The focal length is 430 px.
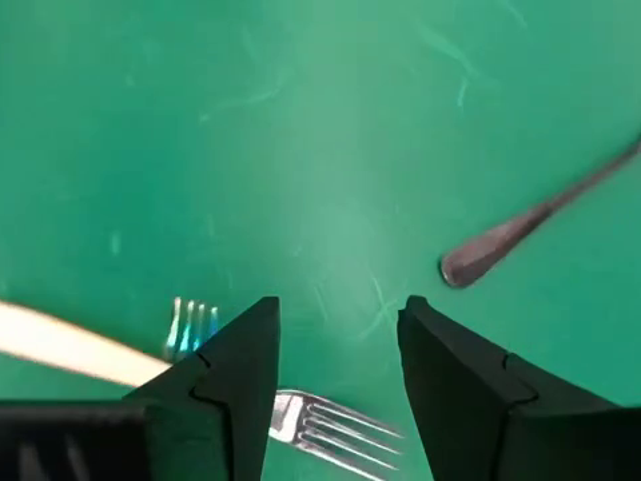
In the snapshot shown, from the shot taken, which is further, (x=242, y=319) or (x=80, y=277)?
(x=80, y=277)

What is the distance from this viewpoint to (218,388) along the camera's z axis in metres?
0.061

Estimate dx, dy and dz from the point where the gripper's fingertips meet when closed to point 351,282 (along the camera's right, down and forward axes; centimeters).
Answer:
(1.1, 0.1, 10.4)

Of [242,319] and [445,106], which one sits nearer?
[242,319]

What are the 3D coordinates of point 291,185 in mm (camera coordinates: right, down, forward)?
(-15, -28, 218)

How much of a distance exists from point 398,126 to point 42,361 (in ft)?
0.683

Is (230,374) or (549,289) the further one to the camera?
(549,289)

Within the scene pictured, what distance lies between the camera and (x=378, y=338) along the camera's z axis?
212 mm

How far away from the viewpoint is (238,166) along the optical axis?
218 mm

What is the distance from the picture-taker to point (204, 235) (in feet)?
0.680

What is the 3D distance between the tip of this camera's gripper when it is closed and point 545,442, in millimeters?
62

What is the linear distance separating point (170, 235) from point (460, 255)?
0.472 feet

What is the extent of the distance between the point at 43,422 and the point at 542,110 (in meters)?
0.275

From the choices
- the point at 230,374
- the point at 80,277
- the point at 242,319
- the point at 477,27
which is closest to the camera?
the point at 230,374

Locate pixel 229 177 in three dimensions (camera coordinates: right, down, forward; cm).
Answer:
(-4.6, -3.2, 21.6)

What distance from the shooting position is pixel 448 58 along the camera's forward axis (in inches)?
9.65

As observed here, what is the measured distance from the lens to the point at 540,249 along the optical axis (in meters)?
0.234

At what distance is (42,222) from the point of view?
19.9 centimetres

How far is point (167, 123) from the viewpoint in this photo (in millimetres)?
215

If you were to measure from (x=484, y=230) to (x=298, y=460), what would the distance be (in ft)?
0.479

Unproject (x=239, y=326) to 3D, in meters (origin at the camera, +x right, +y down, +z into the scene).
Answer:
(-0.016, 0.017, 0.084)

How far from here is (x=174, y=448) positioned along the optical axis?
4.0 cm

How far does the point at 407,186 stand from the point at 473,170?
0.038 metres

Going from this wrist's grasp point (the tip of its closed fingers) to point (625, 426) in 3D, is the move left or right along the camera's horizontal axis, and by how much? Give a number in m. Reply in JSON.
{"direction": "right", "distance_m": 0.024}

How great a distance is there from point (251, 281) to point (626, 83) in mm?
243

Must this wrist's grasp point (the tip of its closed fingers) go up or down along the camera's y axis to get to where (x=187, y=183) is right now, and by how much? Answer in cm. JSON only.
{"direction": "up", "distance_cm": 4.7}

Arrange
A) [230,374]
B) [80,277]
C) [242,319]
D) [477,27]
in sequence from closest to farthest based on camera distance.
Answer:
[230,374] → [242,319] → [80,277] → [477,27]
